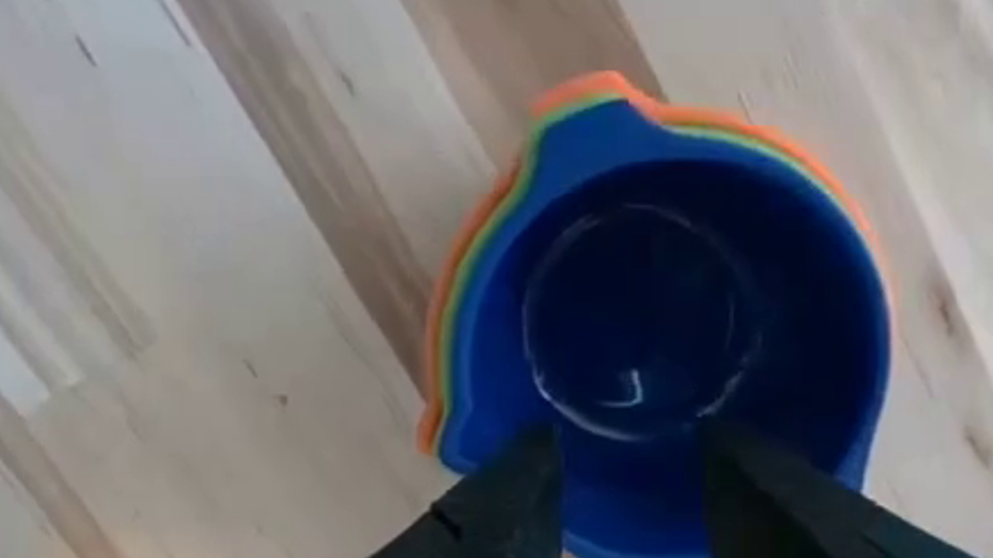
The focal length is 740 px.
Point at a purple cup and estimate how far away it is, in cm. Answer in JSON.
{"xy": [659, 340], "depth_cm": 17.7}
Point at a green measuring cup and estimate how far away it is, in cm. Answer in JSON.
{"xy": [513, 190], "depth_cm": 12.5}
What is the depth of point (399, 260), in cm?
18.1
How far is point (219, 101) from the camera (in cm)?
17.2
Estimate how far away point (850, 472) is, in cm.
12.9
